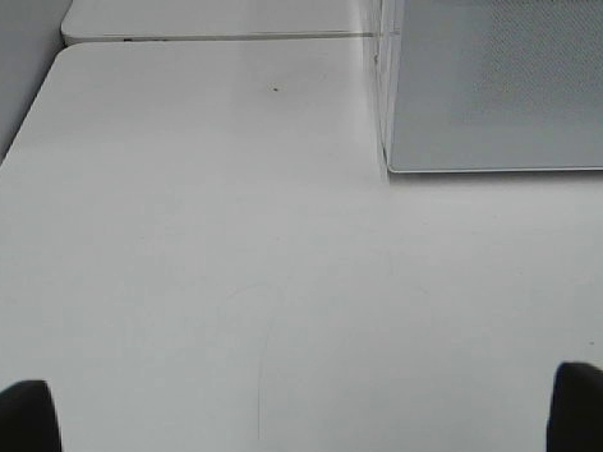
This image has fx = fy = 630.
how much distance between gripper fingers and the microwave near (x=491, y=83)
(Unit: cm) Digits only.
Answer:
40.1
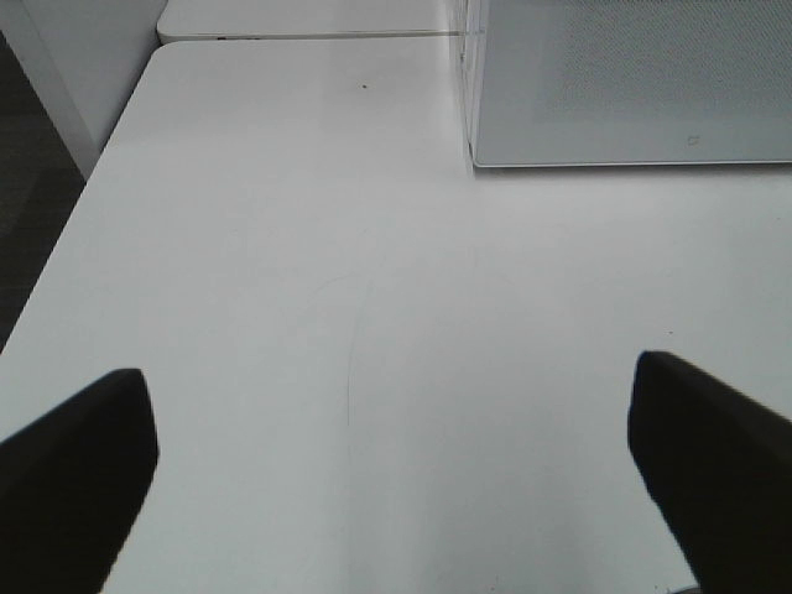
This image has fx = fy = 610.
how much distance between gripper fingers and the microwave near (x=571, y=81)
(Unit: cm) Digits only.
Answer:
40.0
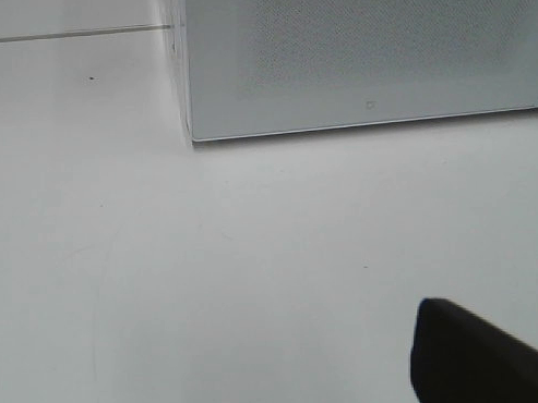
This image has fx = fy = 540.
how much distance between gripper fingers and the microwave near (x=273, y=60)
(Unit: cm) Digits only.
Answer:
39.6
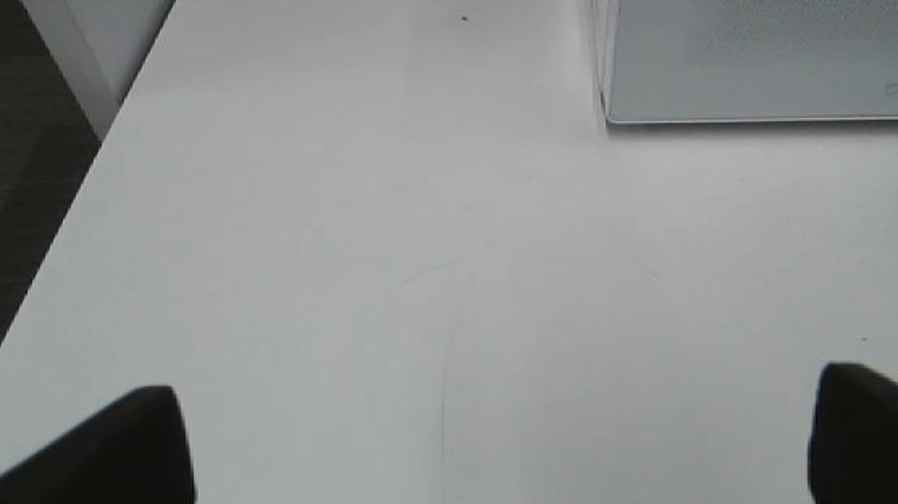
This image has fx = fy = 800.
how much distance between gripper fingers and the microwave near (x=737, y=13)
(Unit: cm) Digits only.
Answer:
40.2
